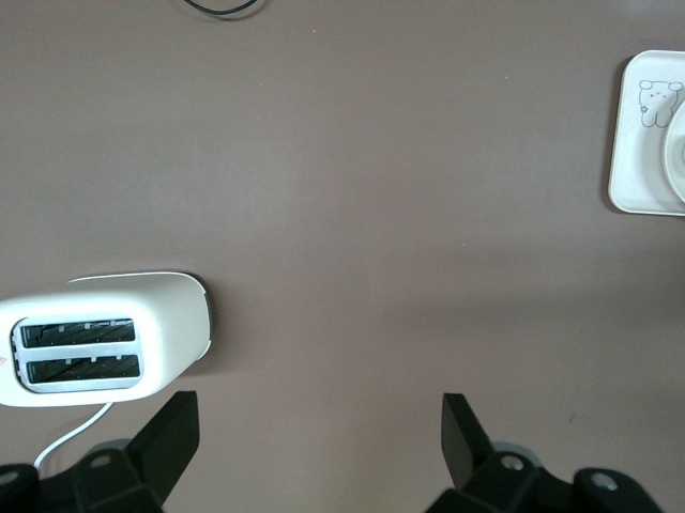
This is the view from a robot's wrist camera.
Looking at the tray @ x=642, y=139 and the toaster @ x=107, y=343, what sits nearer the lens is the toaster.
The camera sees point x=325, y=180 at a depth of 59.2 cm.
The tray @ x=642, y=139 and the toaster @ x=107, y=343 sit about 74.6 cm from each other.
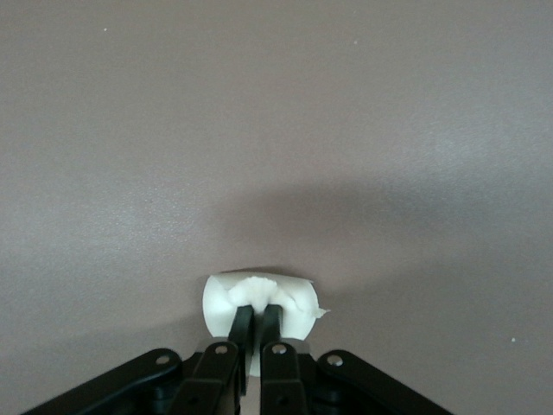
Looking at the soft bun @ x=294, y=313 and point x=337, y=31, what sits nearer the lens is the soft bun @ x=294, y=313.
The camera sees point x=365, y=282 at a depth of 18.4 cm.
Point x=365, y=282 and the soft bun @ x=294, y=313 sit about 4.8 cm from each other.
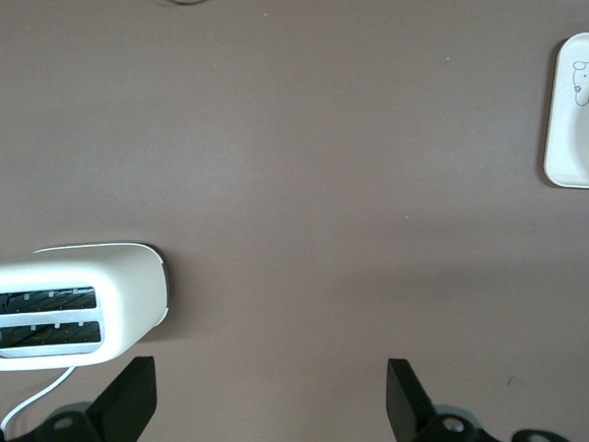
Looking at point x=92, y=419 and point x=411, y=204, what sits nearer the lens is point x=92, y=419.
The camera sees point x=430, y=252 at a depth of 60.6 cm.
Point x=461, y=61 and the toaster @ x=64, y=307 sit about 63.7 cm from each other.
